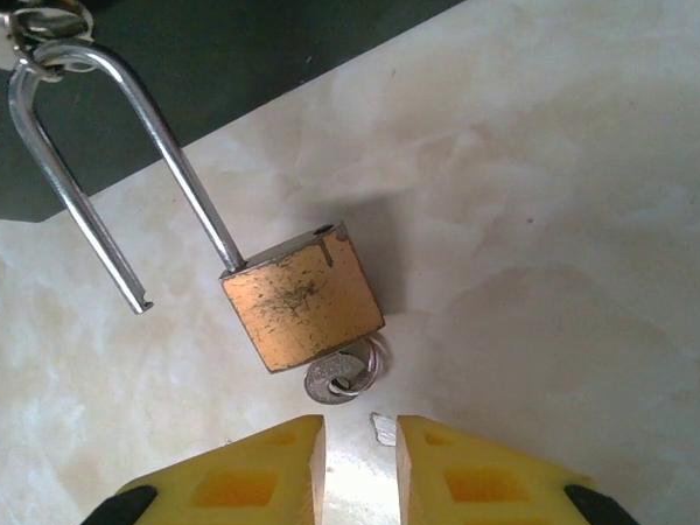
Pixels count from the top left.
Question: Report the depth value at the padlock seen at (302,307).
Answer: About 10.0 centimeters from the camera.

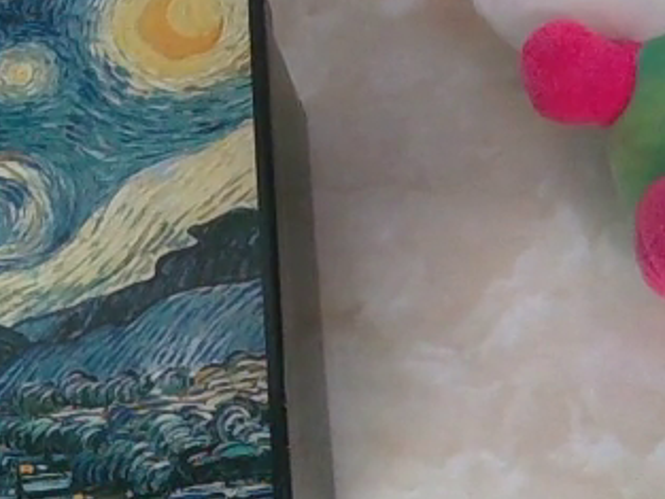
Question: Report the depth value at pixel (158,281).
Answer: About 22.3 centimeters from the camera.

